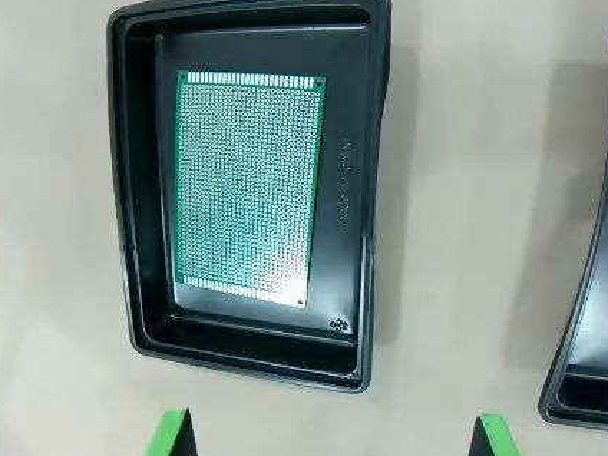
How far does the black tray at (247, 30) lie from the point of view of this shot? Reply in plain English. It's roughly 23.3 centimetres from the lens.
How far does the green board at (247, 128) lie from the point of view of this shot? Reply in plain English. It's roughly 25.2 centimetres from the lens.
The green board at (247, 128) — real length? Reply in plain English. About 12.0 centimetres, I think.
